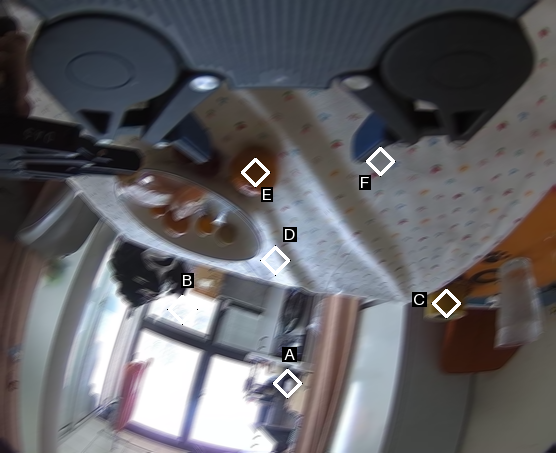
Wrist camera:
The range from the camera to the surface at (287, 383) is 1957 millimetres.
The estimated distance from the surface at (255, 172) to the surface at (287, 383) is 2282 millimetres.
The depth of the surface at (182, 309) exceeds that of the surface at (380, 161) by 2442 millimetres.
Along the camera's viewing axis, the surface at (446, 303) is 376 millimetres out.
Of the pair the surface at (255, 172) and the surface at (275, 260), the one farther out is the surface at (275, 260).
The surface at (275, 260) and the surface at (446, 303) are 319 millimetres apart.
